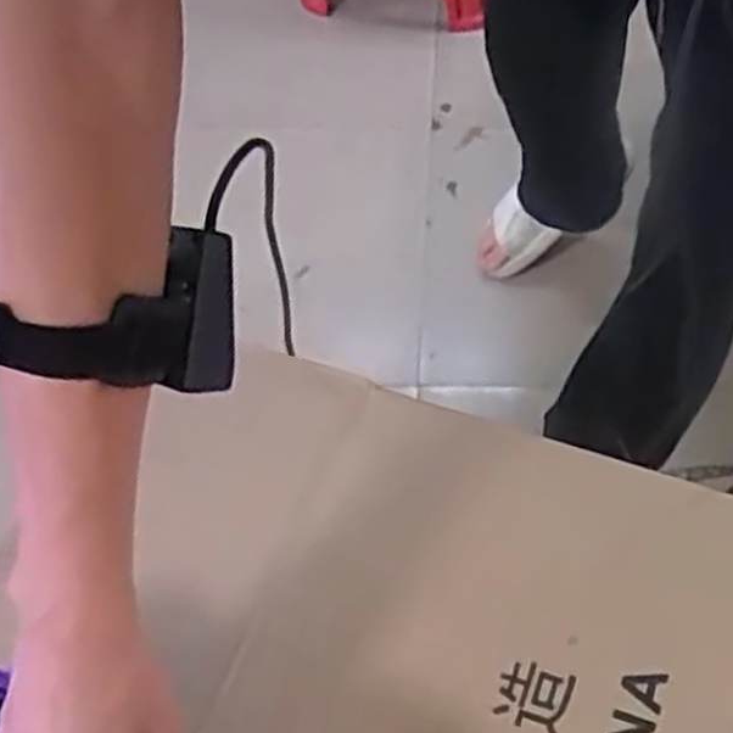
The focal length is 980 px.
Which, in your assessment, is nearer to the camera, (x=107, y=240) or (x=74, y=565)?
(x=107, y=240)

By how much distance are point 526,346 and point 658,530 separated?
2.588 ft

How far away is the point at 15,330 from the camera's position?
362 mm

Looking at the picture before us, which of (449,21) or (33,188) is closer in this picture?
(33,188)

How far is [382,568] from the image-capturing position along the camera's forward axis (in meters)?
0.620

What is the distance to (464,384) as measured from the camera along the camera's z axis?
52.35 inches

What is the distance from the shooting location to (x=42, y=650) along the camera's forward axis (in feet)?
1.414

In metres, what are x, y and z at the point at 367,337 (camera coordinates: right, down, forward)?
(0.006, -0.039, 1.381)

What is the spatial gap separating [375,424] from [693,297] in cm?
23.2

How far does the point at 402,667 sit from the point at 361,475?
135mm

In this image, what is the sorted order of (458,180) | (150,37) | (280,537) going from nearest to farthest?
(150,37)
(280,537)
(458,180)

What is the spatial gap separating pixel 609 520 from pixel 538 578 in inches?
2.41

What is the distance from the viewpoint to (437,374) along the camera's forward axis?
1.357 meters

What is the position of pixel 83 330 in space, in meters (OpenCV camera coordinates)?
(-0.099, -0.012, 0.366)

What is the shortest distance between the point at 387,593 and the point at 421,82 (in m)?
1.196

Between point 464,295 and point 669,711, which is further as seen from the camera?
point 464,295

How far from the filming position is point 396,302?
4.646ft

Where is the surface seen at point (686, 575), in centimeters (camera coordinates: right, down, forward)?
(19.7, 12.9, 57.6)

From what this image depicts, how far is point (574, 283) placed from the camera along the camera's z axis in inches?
54.49

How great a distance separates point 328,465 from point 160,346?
277 millimetres

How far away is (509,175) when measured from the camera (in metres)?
1.539

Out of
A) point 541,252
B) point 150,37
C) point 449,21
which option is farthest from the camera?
point 449,21

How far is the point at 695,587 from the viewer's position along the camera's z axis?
0.571 metres
